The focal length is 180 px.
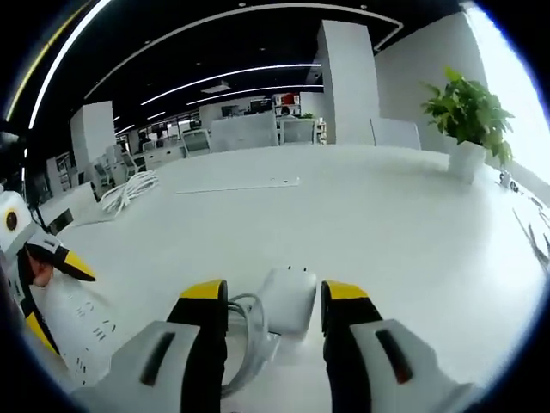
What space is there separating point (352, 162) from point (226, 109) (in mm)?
5521

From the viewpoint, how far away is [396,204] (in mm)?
256

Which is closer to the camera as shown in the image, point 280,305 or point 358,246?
point 280,305

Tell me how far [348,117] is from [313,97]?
3203 millimetres

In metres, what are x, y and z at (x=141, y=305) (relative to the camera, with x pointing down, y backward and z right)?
(0.098, -0.120, -0.129)

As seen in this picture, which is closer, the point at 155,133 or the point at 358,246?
the point at 358,246

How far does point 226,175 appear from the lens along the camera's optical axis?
48.8 cm

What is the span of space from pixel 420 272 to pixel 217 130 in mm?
1293

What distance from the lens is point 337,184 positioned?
352mm

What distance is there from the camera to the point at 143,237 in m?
0.233

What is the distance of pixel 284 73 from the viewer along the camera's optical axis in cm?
440.8

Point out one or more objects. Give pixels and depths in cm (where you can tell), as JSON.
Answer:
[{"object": "rounded white charger", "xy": [288, 296], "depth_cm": 9.9}, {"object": "white pot", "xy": [467, 160]}]

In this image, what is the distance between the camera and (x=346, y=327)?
6.0 centimetres

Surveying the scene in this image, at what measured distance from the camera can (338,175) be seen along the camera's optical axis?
402mm

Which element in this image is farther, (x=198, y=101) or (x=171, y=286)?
(x=198, y=101)

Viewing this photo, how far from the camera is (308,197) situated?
1.018 ft

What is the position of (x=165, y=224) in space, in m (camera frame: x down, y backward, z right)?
(0.032, -0.266, -0.184)

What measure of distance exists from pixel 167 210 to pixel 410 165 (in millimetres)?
700
